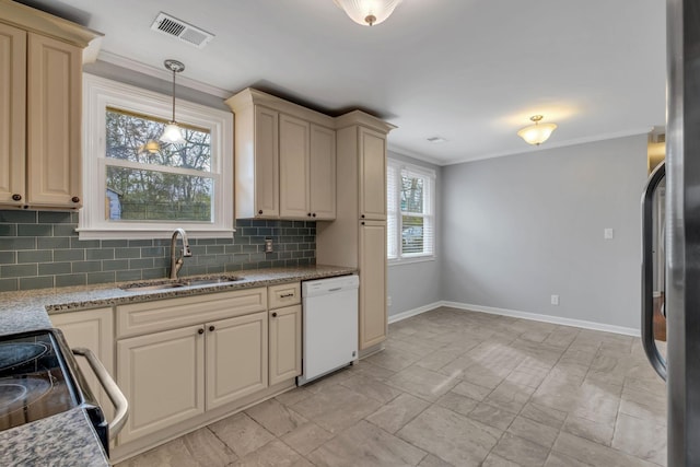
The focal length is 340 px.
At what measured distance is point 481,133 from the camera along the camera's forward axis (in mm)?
4078

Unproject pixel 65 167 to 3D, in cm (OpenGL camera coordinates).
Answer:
(-155, 36, -187)

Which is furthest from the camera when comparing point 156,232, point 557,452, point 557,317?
point 557,317

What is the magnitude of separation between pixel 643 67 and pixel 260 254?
3.28 m

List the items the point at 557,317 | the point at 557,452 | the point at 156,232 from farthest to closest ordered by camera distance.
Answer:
the point at 557,317 > the point at 156,232 > the point at 557,452

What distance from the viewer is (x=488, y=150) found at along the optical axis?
486 centimetres

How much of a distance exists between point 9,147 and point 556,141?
517 centimetres

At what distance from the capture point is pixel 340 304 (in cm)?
299

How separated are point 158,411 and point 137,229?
1198 millimetres

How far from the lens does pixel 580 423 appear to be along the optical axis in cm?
221

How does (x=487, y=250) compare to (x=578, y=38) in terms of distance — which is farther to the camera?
(x=487, y=250)

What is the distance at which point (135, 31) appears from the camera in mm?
2014

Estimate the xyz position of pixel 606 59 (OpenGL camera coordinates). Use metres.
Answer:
(1.75, 1.19, -2.34)

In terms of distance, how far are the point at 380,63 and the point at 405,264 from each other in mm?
2969

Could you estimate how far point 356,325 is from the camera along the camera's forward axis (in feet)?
10.3

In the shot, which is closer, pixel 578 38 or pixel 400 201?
pixel 578 38

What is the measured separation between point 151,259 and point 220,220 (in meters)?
0.60

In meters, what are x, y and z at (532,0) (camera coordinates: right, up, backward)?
(0.94, 1.20, -1.76)

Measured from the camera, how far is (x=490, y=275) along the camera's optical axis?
512 cm

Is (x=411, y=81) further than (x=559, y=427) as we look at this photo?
Yes

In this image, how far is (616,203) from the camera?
13.4 ft

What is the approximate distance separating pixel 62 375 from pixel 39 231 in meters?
1.77

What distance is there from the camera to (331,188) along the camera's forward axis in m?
3.37
